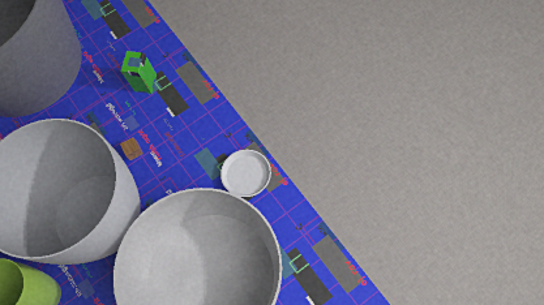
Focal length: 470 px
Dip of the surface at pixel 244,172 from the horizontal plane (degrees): 0
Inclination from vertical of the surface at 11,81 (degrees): 7
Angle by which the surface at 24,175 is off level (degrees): 83
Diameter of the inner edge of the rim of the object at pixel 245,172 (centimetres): 7.1
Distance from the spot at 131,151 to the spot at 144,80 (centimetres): 11.4
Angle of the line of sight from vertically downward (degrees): 22
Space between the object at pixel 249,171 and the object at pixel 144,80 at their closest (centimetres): 17.6
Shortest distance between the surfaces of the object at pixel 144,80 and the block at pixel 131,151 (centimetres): 8.6
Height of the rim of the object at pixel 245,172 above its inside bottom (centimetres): 0.9
